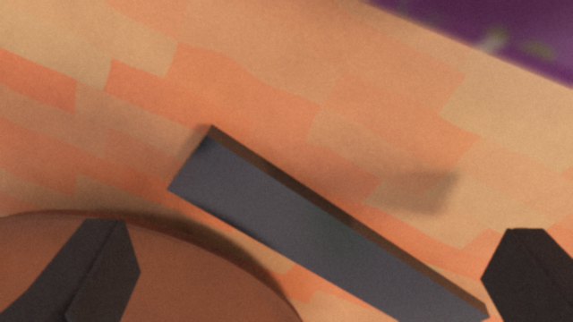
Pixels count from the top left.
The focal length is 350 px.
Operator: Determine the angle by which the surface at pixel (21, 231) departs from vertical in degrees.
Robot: 66°.
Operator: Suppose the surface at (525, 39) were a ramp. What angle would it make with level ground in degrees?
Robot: 0°.
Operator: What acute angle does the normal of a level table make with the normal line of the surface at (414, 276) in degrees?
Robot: 0°.
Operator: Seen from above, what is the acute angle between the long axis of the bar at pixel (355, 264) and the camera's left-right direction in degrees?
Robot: 37°.
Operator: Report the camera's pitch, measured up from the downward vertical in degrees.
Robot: 37°.
